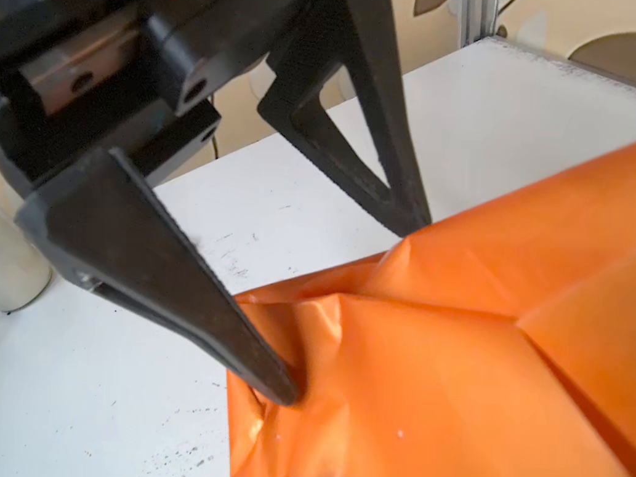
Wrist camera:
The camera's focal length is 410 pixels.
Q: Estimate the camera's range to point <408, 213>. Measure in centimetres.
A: 14.6 cm
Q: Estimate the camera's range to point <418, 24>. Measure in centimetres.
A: 61.7 cm
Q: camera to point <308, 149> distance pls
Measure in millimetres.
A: 162 mm
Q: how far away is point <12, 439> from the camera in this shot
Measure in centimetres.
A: 28.2 cm
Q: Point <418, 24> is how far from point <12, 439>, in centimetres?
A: 65.1 cm
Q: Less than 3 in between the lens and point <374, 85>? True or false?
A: False
